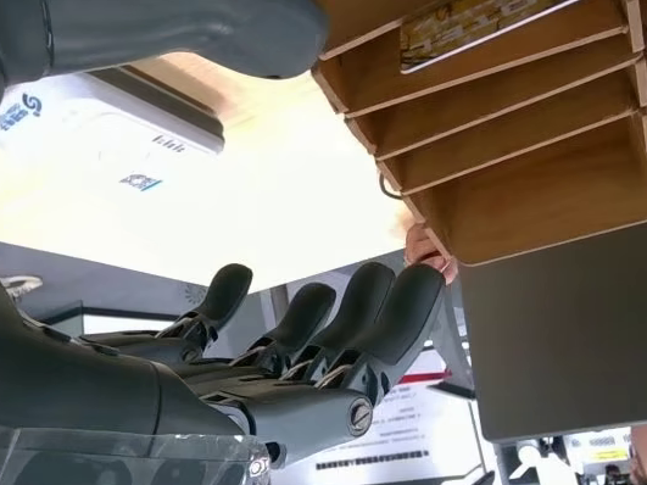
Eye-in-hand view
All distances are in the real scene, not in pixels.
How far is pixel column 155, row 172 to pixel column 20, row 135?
approximately 0.086 m
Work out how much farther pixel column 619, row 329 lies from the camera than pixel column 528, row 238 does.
approximately 0.053 m
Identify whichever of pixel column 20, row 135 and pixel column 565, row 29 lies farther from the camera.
pixel column 20, row 135
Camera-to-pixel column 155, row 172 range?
approximately 0.358 m
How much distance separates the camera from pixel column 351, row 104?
approximately 0.210 m
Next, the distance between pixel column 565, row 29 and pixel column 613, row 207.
approximately 0.098 m
